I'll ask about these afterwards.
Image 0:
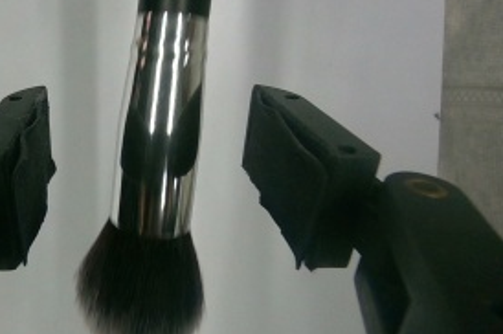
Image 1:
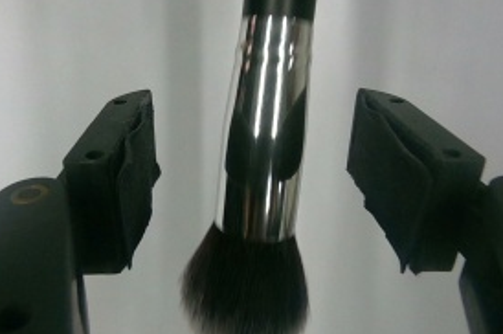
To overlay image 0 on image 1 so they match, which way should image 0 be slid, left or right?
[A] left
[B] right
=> B
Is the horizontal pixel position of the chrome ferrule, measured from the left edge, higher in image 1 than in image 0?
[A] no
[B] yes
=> B
